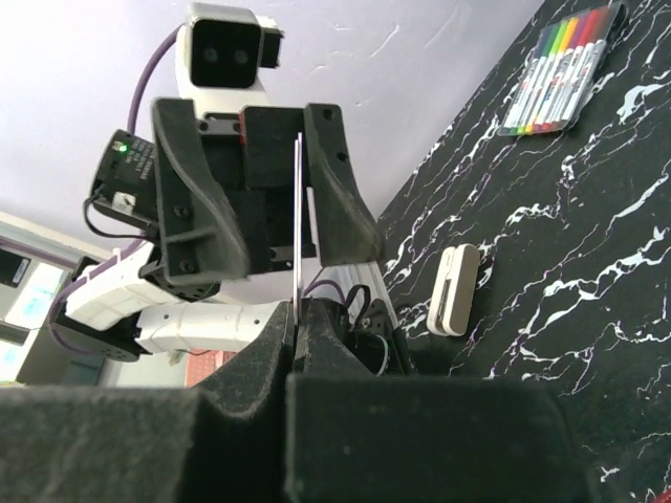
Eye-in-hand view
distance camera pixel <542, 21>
Roughly 60.0 centimeters.
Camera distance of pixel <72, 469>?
Maybe 2.9 centimeters.
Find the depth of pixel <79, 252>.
That's 76.6 centimeters.
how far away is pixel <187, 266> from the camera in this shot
Depth: 23.9 centimeters.
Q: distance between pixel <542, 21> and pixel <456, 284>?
~37.8 centimeters
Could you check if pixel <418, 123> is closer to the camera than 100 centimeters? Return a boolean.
true
